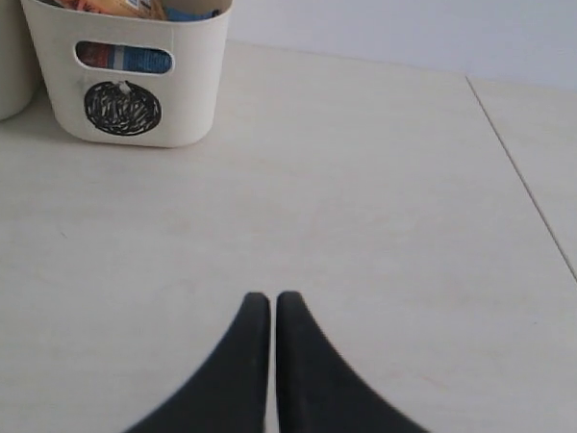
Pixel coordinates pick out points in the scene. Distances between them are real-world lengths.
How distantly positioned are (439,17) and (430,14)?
0.55 inches

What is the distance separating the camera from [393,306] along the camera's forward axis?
404mm

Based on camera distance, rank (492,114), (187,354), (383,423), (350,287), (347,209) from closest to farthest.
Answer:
(383,423)
(187,354)
(350,287)
(347,209)
(492,114)

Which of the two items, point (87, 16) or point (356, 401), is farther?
point (87, 16)

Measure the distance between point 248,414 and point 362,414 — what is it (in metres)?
0.016

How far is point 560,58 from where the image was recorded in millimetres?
653

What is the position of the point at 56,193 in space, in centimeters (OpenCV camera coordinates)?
(-20.6, -2.0, 41.9)

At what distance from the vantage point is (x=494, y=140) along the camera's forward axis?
23.03 inches

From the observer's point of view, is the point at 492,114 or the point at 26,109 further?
the point at 492,114

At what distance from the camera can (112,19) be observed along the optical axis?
1.158ft

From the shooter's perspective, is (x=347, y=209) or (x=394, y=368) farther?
(x=347, y=209)

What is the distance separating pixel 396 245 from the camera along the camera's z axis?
44.8cm

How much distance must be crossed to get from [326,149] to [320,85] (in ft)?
0.404

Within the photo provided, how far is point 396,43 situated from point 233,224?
1.211ft

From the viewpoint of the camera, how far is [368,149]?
534 mm

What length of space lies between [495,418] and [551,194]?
285 mm

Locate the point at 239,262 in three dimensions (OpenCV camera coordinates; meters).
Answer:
(-0.042, 0.039, 0.405)

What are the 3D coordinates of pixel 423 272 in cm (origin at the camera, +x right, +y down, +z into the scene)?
(12.2, 5.1, 43.3)

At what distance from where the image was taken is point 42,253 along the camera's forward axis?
37.9 cm

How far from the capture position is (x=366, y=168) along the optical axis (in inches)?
20.15

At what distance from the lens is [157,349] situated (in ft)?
1.132

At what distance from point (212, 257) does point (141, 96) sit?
0.157 m

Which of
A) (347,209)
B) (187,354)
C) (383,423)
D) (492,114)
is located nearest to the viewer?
(383,423)
